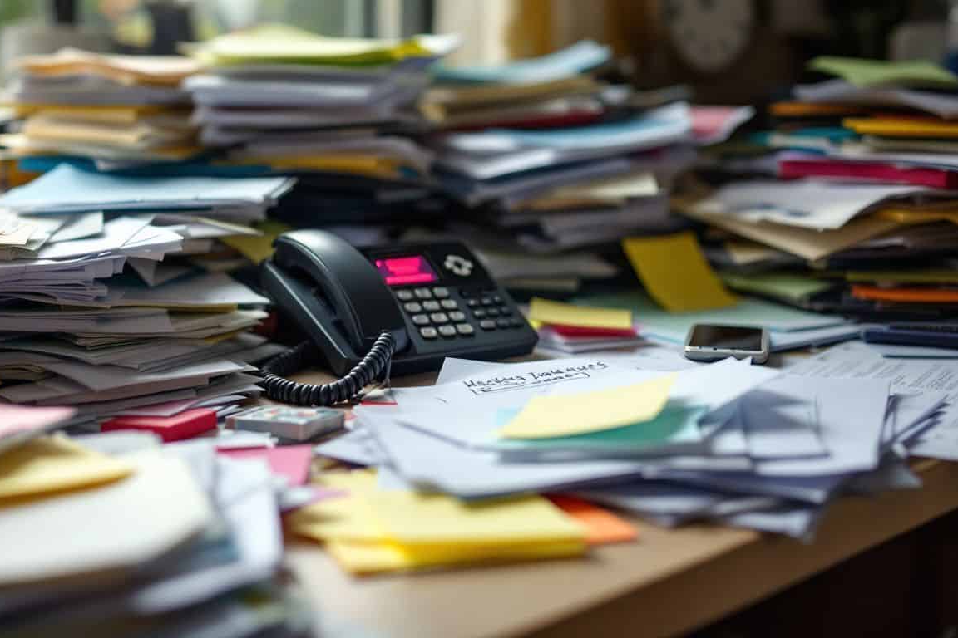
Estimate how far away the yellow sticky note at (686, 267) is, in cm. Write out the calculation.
Opposite edges: (622, 240), (735, 302)
Physical size ≈ 15.2 cm
Size in the image = sqrt((735 - 622)^2 + (302 - 240)^2) = 129 px
Focal length ≈ 1000 px
Depth = focal length * physical size / size in the image = 1000 * 15.2 / 129 = 117.8 cm
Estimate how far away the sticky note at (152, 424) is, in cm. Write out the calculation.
Opposite edges: (100, 431), (217, 418)
Physical size ≈ 8.3 cm
Size in the image = sqrt((217 - 100)^2 + (431 - 418)^2) = 118 px
Depth = focal length * physical size / size in the image = 1000 * 8.3 / 118 = 70.3 cm
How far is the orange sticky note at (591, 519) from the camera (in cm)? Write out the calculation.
Opposite edges: (551, 498), (631, 540)
Physical size ≈ 5.2 cm
Size in the image = sqrt((631 - 551)^2 + (540 - 498)^2) = 90 px
Depth = focal length * physical size / size in the image = 1000 * 5.2 / 90 = 57.8 cm
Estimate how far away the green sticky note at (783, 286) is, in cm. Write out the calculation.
Opposite edges: (725, 284), (833, 285)
Physical size ≈ 12.4 cm
Size in the image = sqrt((833 - 725)^2 + (285 - 284)^2) = 108 px
Depth = focal length * physical size / size in the image = 1000 * 12.4 / 108 = 114.8 cm
